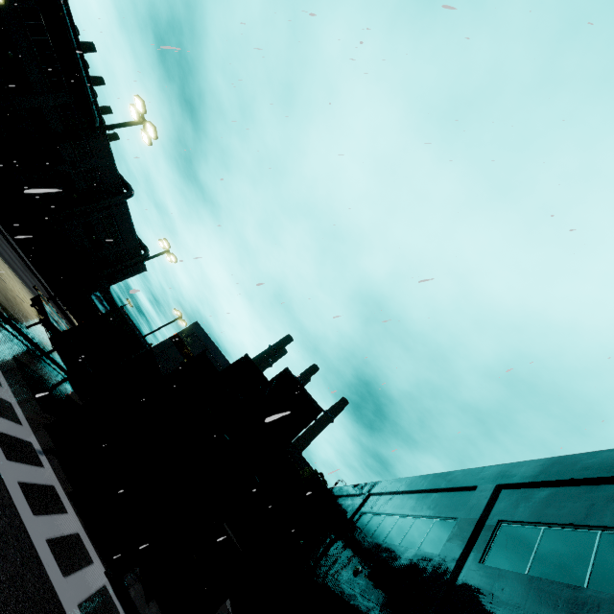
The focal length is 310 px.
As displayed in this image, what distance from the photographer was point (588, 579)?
21.2 ft

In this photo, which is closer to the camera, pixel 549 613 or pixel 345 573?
pixel 549 613

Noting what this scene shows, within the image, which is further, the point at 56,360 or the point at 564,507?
the point at 56,360

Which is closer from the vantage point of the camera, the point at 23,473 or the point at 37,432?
the point at 23,473

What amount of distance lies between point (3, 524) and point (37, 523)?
1242 mm

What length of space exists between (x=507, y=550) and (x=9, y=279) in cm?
2801

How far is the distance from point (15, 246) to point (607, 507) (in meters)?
55.8

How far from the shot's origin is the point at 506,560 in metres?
8.38

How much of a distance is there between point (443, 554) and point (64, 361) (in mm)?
15249

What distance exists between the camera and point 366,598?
1142 cm

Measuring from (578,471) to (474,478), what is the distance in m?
4.30

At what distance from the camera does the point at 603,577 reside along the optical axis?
6316 mm

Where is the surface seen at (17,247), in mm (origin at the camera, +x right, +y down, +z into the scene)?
(-38482, -7977, 40844)

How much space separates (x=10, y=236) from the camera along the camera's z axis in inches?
1570

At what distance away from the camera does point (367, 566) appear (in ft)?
43.1

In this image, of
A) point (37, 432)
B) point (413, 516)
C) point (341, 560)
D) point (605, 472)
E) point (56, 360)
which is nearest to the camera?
point (605, 472)

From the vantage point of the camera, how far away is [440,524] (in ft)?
39.1

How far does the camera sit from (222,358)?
109 feet

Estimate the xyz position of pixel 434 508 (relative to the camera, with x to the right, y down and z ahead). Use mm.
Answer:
(5344, 8490, 12906)

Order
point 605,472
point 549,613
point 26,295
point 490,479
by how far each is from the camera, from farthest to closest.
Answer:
1. point 26,295
2. point 490,479
3. point 605,472
4. point 549,613

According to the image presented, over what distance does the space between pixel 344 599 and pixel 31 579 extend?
11879mm

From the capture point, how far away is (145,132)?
57.2 feet

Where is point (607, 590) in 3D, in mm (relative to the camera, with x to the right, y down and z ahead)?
(5955, 5613, 6078)
